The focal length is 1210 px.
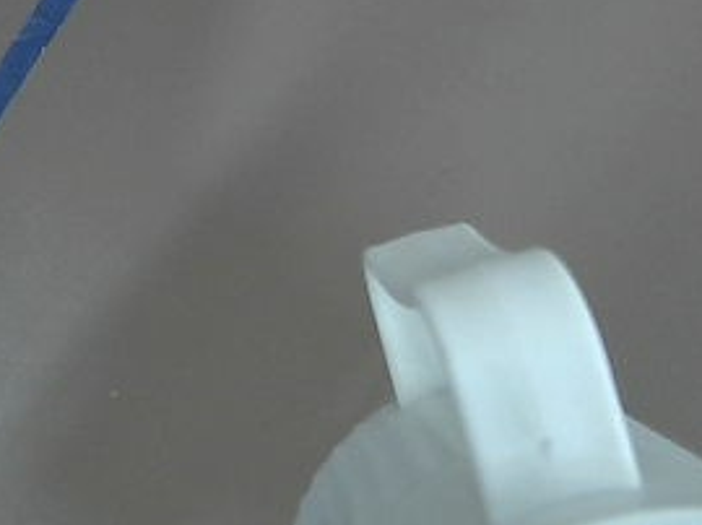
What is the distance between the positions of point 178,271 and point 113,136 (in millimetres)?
58

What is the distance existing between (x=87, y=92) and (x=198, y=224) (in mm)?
63

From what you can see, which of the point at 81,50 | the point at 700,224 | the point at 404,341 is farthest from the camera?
the point at 700,224

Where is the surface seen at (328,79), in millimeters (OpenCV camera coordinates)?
(-7, -59, 385)

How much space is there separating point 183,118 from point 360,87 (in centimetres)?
5.8

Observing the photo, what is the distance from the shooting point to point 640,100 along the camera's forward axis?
0.423 meters

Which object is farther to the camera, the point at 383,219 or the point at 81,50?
the point at 383,219

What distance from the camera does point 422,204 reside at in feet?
1.385

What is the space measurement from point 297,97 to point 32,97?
0.276 feet

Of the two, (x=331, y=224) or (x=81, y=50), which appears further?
(x=331, y=224)

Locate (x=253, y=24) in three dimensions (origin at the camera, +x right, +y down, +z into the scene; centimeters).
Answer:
(-3.0, -7.3, 36.7)

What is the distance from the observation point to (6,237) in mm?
384

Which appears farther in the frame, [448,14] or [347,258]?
[347,258]

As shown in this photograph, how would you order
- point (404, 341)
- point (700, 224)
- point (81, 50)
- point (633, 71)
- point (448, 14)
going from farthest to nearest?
point (700, 224), point (633, 71), point (448, 14), point (81, 50), point (404, 341)

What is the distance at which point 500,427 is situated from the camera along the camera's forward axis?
0.154m

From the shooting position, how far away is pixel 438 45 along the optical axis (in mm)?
389

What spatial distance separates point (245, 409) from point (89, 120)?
0.134 metres

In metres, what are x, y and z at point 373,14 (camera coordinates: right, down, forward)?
(0.007, -0.078, 0.377)

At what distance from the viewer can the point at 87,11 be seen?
35.0cm

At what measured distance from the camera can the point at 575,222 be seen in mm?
445

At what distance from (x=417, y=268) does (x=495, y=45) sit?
235mm

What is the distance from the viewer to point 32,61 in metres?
0.353

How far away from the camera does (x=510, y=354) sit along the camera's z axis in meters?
0.155
